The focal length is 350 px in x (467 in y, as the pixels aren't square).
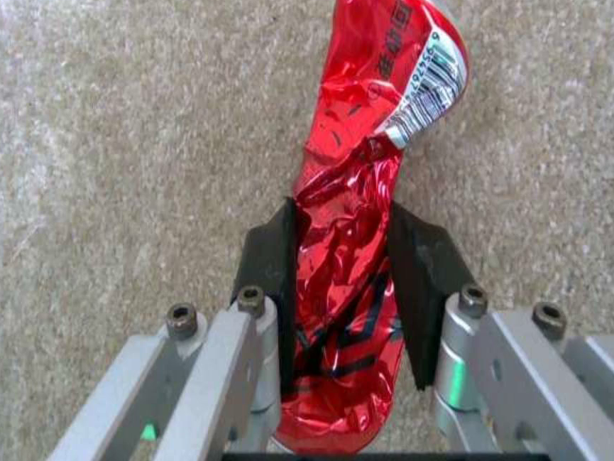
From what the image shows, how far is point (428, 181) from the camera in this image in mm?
146

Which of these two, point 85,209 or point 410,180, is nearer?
point 410,180

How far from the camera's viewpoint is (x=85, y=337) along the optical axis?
175 mm

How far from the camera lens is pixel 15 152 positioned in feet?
0.66

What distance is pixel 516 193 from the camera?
0.451ft

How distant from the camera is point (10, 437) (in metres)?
0.18

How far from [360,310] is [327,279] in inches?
0.57

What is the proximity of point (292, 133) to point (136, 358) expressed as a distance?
10.8cm

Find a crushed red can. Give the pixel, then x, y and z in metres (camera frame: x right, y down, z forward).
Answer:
[357,228], at (0.018, -0.001, 0.124)

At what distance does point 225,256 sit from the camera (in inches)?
6.36

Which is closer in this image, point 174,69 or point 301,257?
point 301,257

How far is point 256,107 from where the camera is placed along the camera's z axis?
166 millimetres

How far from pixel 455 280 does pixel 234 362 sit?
5.9 centimetres

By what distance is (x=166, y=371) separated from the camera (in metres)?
0.08

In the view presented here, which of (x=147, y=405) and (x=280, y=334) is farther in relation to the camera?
(x=280, y=334)

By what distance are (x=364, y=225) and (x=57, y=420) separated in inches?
6.68

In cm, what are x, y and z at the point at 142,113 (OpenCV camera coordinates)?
(-8.6, -4.6, 18.2)

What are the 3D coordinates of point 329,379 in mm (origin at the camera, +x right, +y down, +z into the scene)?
(8, 39, 120)
